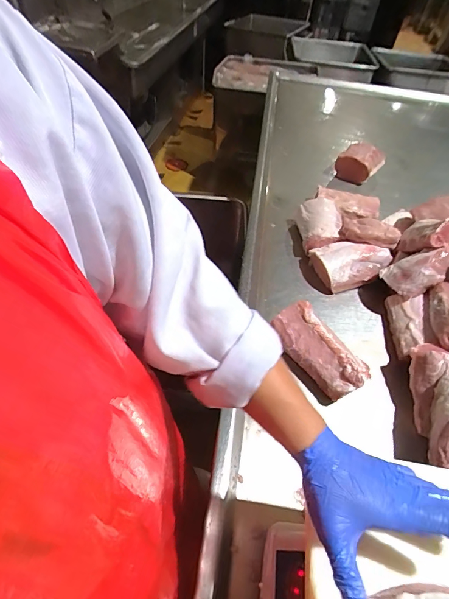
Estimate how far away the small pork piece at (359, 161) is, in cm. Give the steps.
Edges: (337, 178), (375, 147)
True size ≈ 16.4 cm
Size in the image = √((375 − 337)² + (178 − 147)²) = 49 px
Focal length ≈ 340 px
Depth = focal length × true size / size in the image = 340 × 16.4 / 49 = 113.8 cm
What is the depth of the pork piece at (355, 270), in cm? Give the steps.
Edges: (316, 274), (390, 252)
True size ≈ 18.6 cm
Size in the image = √((390 − 316)² + (274 − 252)²) = 77 px
Depth = focal length × true size / size in the image = 340 × 18.6 / 77 = 82.1 cm
